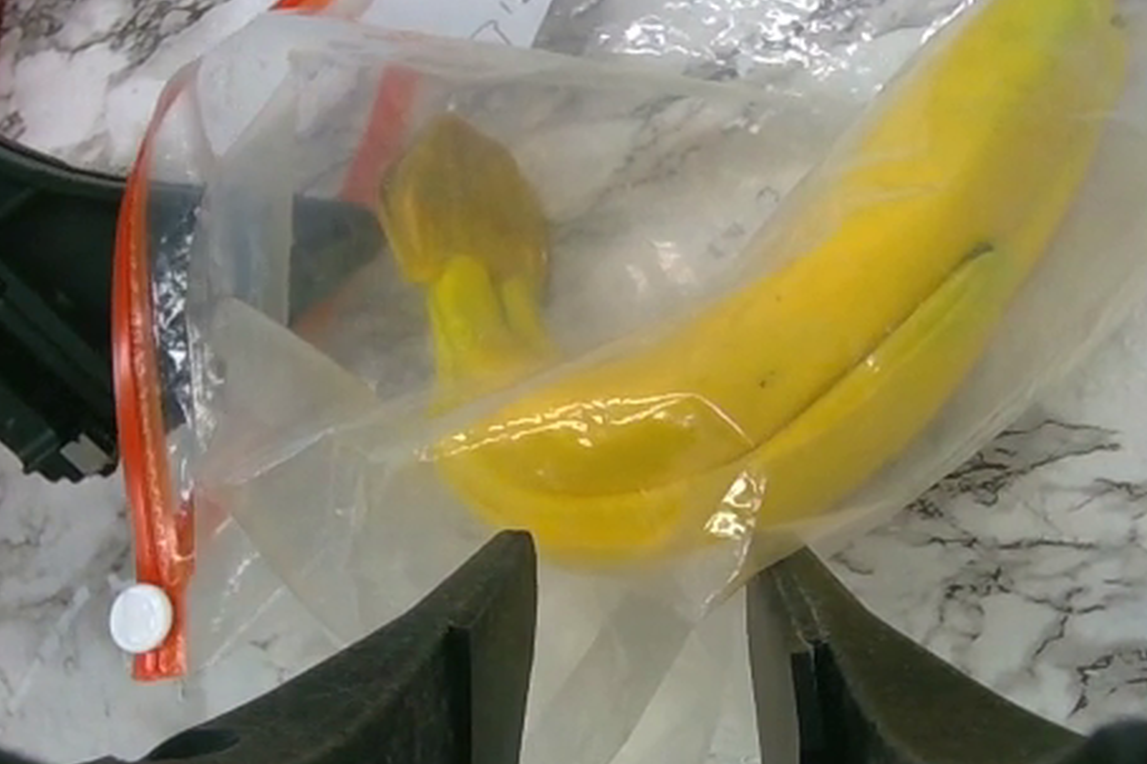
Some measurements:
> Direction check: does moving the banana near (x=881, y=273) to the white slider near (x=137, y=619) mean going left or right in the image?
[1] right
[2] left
[2]
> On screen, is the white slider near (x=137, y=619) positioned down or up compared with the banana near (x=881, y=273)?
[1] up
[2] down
[2]
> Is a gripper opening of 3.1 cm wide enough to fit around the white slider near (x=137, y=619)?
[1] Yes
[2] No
[1]
